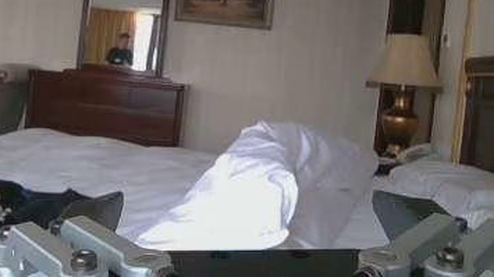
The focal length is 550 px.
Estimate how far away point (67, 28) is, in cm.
441.0
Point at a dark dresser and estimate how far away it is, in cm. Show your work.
Location: (92, 103)
Edges: (29, 92), (181, 115)
Size in pixels = √((181 − 29)² + (115 − 92)²) = 154 px
True size ≈ 110.8 cm
Depth = focal length × true size / size in pixels = 550 × 110.8 / 154 = 395.7 cm
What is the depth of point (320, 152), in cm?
146.9
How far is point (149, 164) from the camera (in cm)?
195.2
